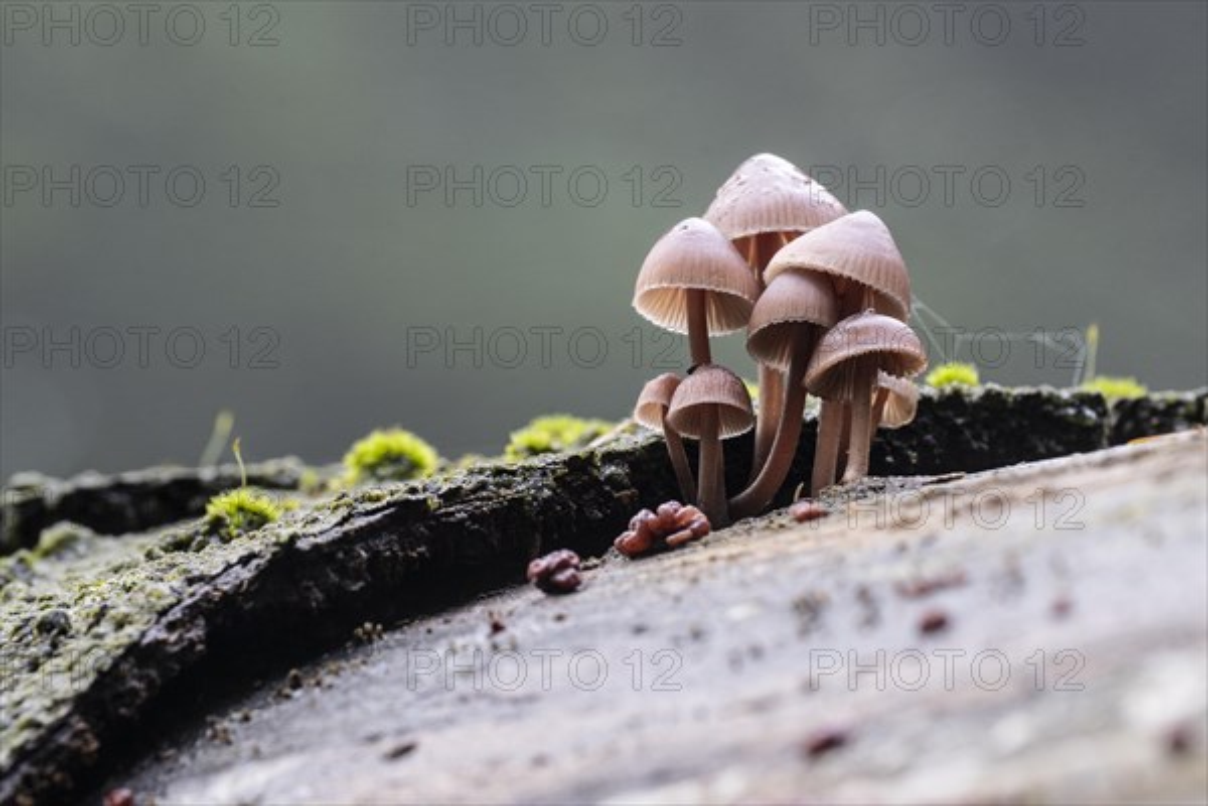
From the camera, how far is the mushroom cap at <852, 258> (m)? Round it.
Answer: 0.28 metres.
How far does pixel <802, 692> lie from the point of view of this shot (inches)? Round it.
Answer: 8 inches.
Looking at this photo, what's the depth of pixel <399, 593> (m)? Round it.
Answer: 0.26 metres.
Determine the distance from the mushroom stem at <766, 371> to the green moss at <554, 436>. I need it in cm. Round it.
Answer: 8 centimetres.
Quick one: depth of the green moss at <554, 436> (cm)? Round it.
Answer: 37 centimetres.
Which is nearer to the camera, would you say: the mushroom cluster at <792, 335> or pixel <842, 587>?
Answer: Pixel <842, 587>.
